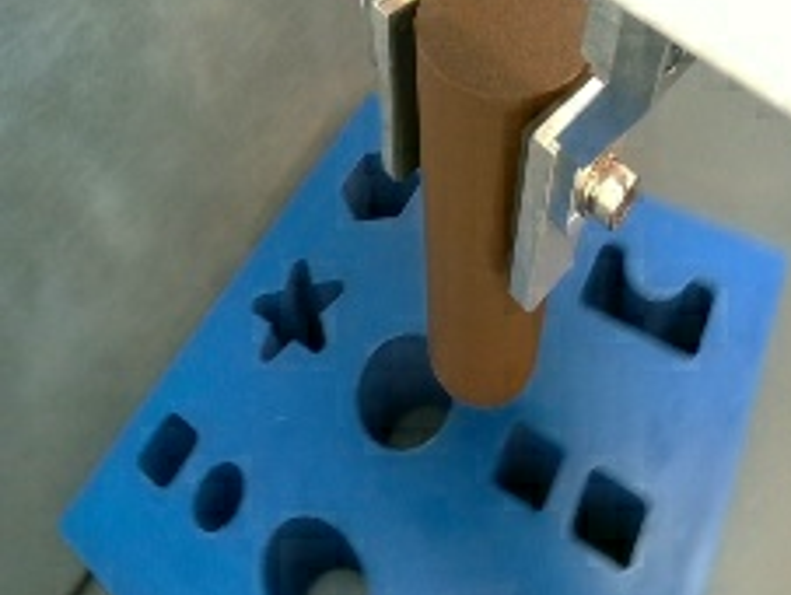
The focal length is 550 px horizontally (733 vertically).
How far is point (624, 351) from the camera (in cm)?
22.5
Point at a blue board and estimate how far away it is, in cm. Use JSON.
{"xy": [554, 547], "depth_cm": 19.4}
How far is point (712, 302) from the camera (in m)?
0.23
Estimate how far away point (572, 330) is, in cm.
23.3
